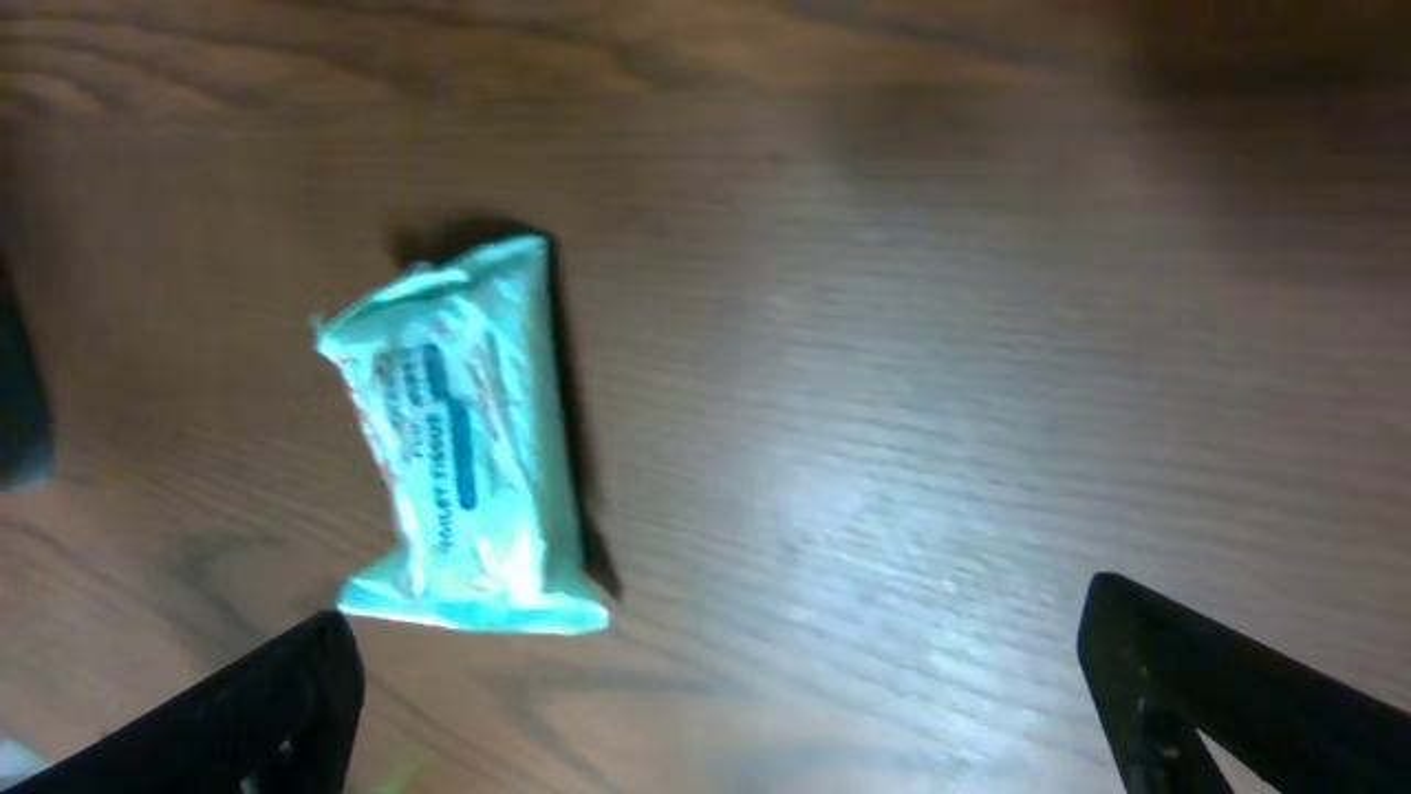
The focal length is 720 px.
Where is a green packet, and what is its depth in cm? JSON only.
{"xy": [437, 345], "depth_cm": 20.3}
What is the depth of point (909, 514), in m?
0.193
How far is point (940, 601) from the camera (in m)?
0.196
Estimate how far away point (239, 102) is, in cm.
25.6
